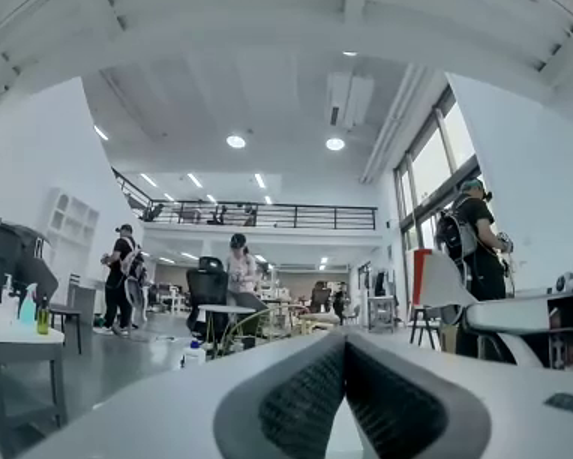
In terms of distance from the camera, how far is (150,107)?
5929 millimetres

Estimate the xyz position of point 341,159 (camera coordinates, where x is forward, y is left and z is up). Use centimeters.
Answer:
(676.6, -167.1, 221.9)

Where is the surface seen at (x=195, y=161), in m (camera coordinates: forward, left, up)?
(7.647, 3.179, 2.287)

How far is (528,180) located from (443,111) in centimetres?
270.9

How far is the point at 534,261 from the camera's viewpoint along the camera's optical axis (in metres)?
1.289

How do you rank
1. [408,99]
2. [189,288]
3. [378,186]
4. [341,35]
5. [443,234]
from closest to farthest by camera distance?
[341,35], [443,234], [189,288], [408,99], [378,186]

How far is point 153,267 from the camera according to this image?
8030mm

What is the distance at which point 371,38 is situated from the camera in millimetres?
1107

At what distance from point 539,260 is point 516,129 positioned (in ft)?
4.533

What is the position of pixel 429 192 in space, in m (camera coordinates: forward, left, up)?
(3.882, -2.845, 0.737)

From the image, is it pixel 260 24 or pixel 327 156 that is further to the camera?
pixel 327 156

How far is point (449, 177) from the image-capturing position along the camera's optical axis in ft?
10.007

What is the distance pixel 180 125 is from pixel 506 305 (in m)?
7.939

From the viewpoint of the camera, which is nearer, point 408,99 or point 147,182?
point 408,99

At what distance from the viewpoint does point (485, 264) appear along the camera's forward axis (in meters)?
1.119

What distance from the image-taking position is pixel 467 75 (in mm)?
1098

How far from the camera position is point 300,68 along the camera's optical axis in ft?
14.618

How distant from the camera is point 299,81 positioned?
4.794m

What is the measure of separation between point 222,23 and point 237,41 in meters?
0.162

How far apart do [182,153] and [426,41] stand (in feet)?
26.231

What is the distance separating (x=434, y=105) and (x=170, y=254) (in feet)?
27.873

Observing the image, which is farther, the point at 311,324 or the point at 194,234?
the point at 194,234

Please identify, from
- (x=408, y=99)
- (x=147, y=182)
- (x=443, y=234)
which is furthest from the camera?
(x=147, y=182)
